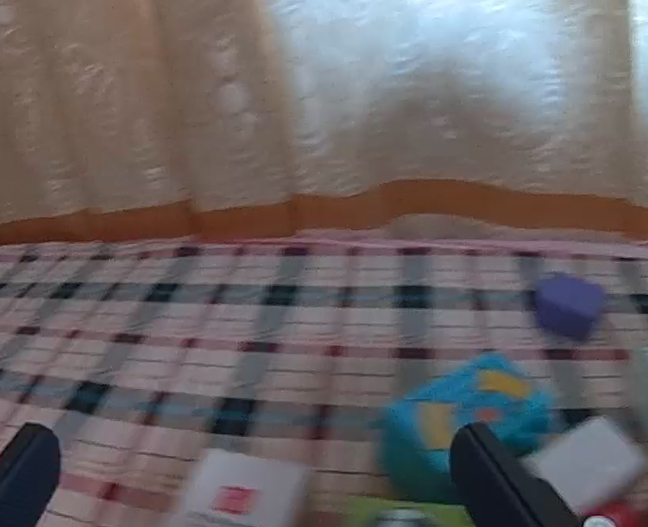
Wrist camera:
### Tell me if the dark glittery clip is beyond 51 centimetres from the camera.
I can't answer that: there isn't a dark glittery clip in the photo.

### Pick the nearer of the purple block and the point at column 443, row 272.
the purple block

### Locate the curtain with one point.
column 125, row 13

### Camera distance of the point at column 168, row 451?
19.6 centimetres

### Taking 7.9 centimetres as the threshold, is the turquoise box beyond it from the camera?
yes

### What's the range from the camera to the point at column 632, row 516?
12.1 centimetres

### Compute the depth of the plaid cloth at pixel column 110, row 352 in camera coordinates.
26.0 centimetres

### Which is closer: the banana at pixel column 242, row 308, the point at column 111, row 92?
I can't tell, because I don't see any banana.

